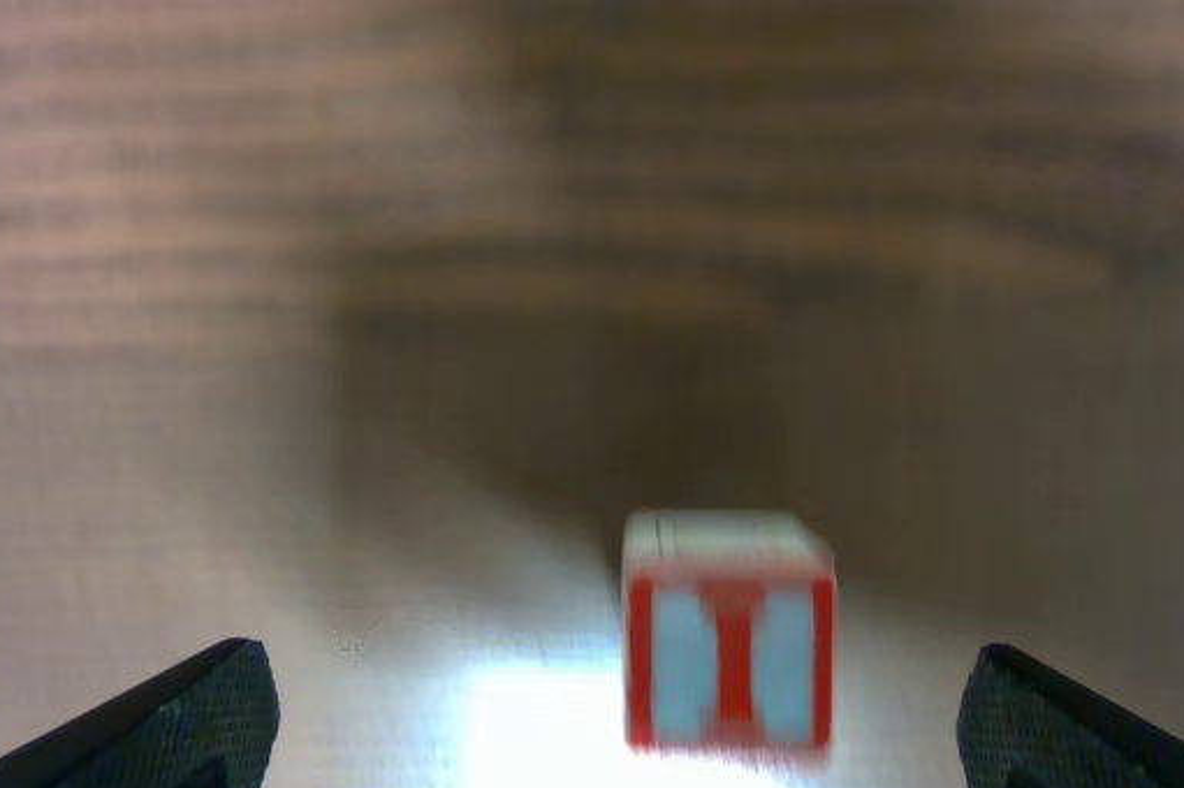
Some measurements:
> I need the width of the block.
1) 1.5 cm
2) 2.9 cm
2
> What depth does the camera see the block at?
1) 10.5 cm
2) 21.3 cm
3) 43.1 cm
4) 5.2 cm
1
